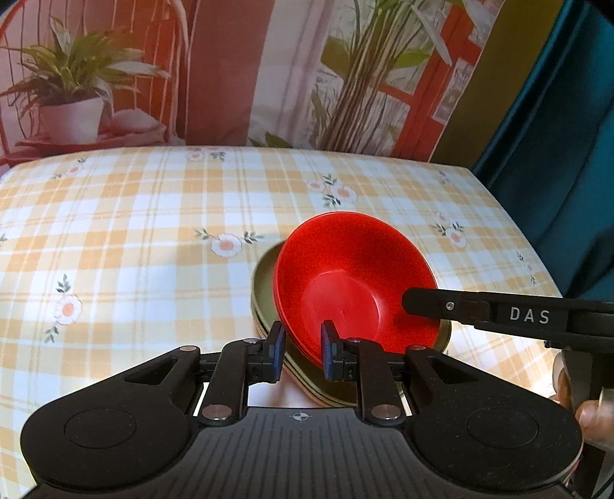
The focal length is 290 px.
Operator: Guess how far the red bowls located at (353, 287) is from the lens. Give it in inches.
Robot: 8.7 inches
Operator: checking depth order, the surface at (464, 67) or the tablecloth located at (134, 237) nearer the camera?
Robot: the tablecloth located at (134, 237)
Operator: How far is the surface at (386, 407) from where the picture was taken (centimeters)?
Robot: 6.1 centimeters
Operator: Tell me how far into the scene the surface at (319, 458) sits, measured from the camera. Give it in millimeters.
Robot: 46 millimeters
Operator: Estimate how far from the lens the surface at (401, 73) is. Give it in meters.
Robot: 0.410 meters
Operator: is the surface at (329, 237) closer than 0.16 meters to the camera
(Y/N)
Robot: N
